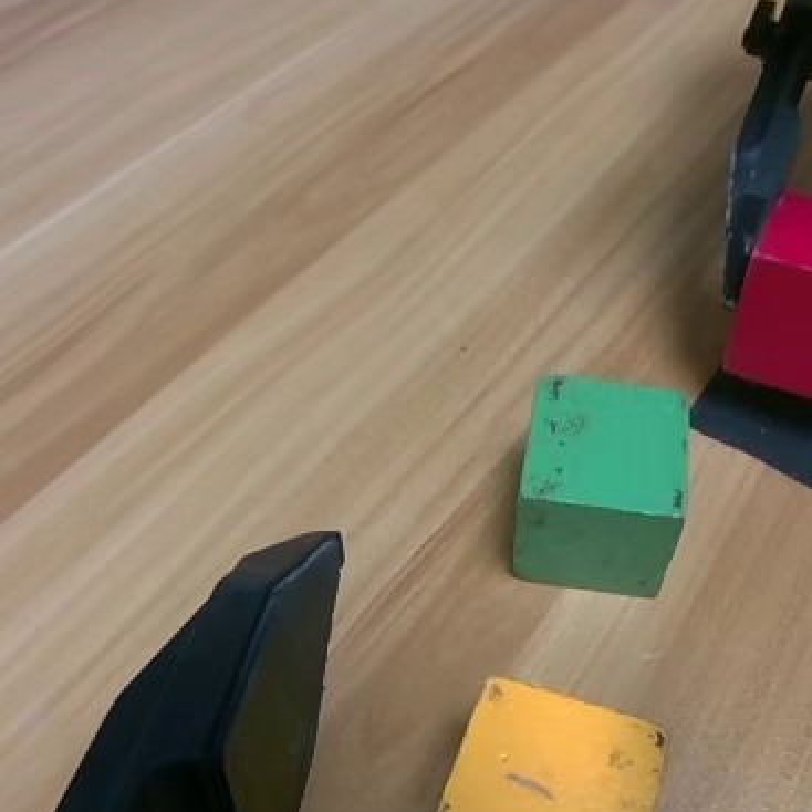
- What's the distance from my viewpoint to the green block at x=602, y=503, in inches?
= 7.9
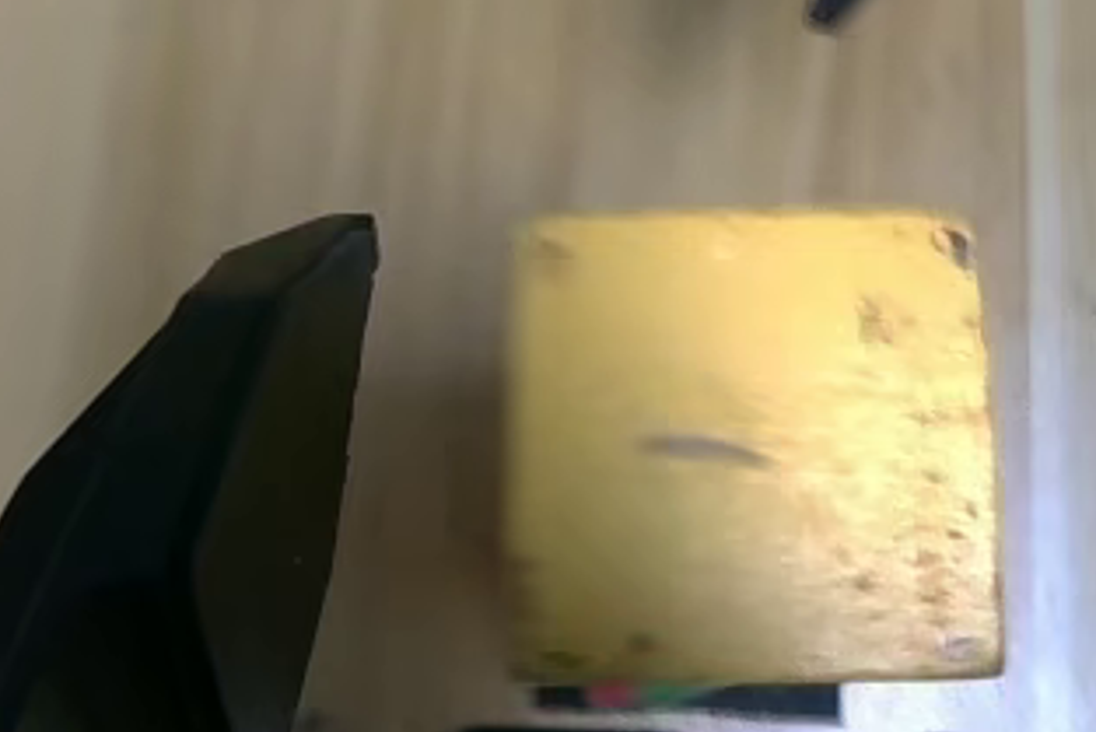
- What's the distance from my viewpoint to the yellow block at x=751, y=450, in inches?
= 4.2
